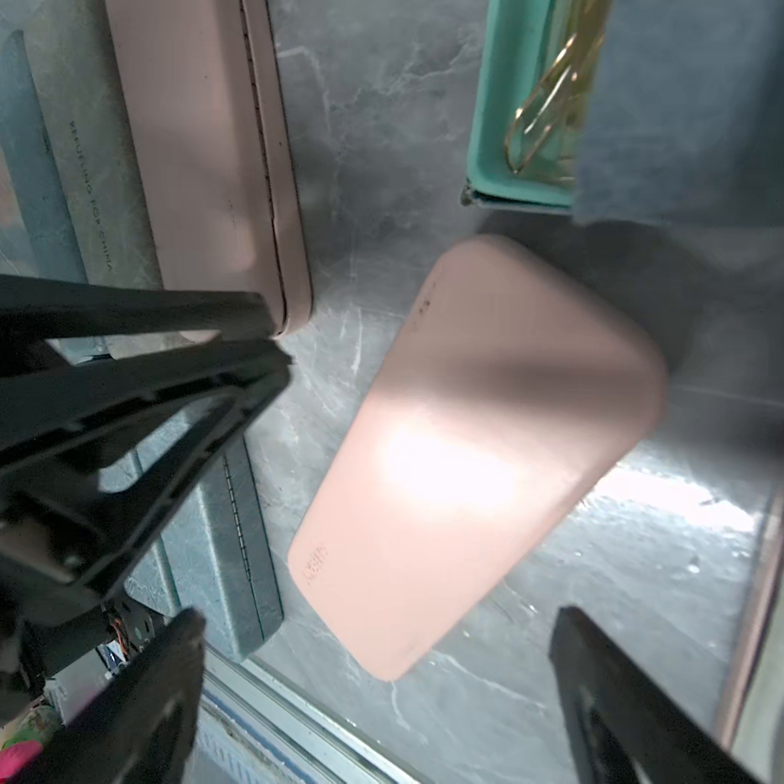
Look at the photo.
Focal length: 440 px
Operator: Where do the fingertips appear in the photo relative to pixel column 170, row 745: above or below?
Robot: above
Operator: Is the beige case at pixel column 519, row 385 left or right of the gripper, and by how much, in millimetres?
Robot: 41 mm to the right
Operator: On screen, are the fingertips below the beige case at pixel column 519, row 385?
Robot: yes
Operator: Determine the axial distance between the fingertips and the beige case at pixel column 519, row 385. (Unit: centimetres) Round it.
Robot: 4 cm
